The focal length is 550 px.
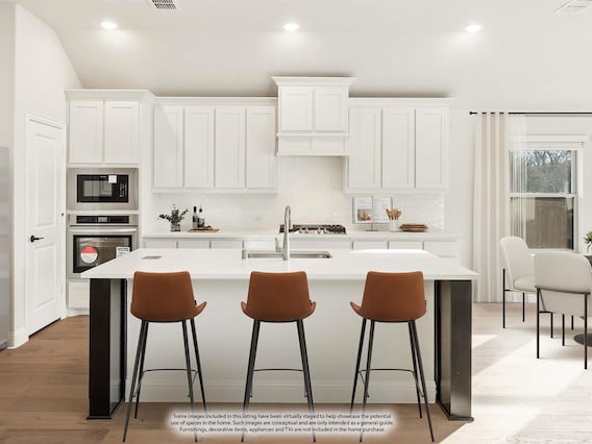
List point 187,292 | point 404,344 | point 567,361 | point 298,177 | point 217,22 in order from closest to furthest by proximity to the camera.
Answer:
point 187,292
point 404,344
point 567,361
point 217,22
point 298,177

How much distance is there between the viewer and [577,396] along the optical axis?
374 cm

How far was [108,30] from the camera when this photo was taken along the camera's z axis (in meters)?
5.62

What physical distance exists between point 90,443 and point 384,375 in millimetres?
1843

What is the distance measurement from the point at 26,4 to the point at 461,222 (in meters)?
5.36

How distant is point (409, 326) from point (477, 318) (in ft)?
10.3

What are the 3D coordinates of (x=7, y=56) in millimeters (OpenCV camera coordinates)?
(-2562, -1469, 4785)

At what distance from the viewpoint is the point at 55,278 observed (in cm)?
570

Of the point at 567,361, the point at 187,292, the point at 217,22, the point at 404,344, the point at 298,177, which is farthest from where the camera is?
the point at 298,177

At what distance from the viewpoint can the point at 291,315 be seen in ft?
9.89

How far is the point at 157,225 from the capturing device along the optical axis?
6647 millimetres

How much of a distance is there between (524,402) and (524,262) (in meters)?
2.63

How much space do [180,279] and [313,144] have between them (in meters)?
3.52

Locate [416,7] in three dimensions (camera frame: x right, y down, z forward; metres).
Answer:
(1.11, -1.98, 5.06)

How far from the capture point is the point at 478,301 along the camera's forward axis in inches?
272

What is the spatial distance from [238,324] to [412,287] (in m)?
1.20

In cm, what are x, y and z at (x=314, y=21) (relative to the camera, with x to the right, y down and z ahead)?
(18, -198, 538)

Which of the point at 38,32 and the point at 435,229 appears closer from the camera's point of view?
the point at 38,32

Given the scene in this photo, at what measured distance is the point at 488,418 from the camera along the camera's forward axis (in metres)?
3.37

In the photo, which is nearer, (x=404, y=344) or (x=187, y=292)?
(x=187, y=292)

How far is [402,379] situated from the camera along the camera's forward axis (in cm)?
362

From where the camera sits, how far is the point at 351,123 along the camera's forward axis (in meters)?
6.36

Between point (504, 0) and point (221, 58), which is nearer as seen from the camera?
point (504, 0)
